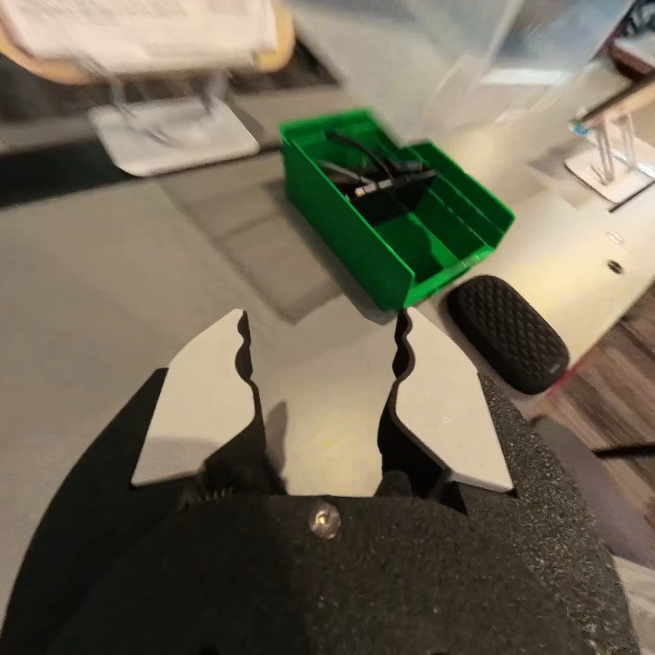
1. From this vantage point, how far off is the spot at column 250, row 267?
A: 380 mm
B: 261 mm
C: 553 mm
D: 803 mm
A
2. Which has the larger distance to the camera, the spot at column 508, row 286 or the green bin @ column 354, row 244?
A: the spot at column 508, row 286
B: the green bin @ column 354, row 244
A
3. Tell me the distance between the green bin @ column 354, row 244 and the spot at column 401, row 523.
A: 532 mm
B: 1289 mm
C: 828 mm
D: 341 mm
D
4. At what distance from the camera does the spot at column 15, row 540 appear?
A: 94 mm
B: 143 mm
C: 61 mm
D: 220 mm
D
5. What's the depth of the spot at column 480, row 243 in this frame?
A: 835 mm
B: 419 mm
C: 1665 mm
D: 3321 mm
B
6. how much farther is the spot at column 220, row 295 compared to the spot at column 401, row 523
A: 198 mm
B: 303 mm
B
